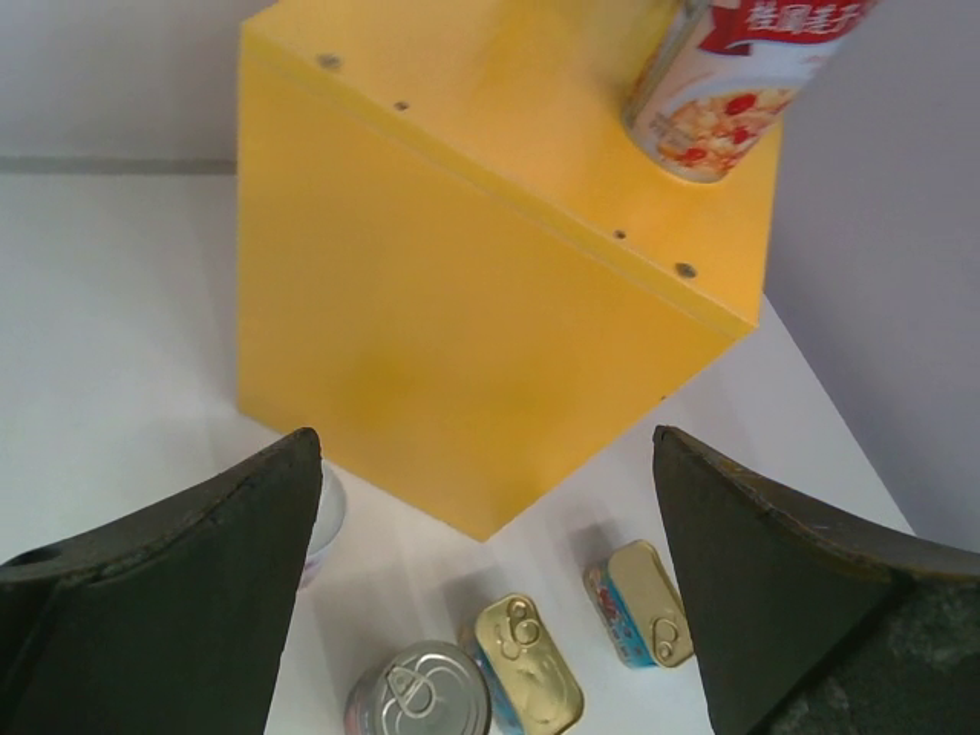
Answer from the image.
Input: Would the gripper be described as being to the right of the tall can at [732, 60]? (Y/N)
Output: N.
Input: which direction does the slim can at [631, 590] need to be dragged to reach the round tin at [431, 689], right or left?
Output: left
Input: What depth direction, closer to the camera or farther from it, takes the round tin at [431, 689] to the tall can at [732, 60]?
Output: closer
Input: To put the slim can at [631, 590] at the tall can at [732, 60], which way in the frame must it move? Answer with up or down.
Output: up
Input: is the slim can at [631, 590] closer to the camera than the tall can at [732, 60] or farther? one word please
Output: farther
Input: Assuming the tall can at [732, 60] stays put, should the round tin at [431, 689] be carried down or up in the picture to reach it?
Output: up
